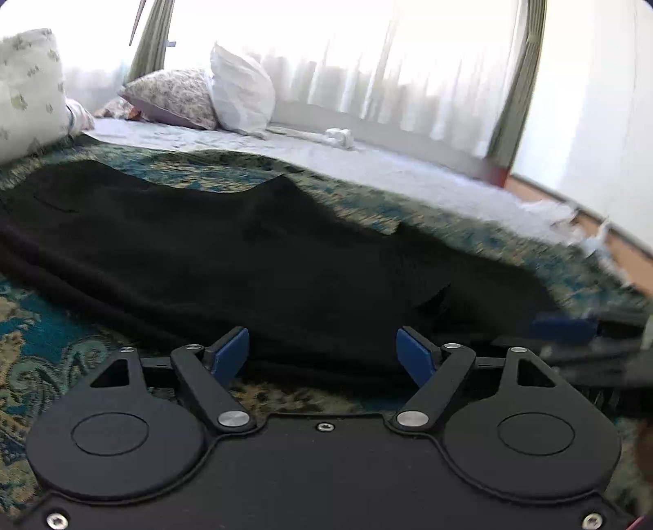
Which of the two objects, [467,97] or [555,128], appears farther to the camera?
[467,97]

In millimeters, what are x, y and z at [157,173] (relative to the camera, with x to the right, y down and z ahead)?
(-261, -129, 408)

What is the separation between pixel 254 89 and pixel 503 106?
5.058 feet

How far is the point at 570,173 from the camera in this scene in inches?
41.82

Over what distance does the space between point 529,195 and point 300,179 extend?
144.8cm

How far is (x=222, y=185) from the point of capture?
16.68 inches

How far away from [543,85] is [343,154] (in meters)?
1.370

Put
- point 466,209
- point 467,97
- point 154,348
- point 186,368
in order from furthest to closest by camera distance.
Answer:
point 467,97 > point 466,209 > point 154,348 > point 186,368

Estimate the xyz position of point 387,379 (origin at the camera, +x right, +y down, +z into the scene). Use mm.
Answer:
(34, 67, 154)

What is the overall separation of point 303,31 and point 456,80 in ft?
3.082

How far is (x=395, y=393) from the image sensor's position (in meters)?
0.154

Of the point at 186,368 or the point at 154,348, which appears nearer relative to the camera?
the point at 186,368

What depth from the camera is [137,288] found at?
0.160 meters

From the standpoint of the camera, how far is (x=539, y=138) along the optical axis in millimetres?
1292

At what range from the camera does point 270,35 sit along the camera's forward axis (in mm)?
1350

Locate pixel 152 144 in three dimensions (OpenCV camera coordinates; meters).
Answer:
(-0.414, -0.267, 0.604)

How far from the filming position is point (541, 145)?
4.171 feet

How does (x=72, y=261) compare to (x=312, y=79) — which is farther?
(x=312, y=79)

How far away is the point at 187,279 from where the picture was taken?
0.186 meters

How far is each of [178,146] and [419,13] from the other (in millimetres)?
1602

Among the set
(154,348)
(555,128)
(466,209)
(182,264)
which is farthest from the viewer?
(555,128)

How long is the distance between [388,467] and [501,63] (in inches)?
85.14

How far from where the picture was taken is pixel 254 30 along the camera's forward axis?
1.326 meters
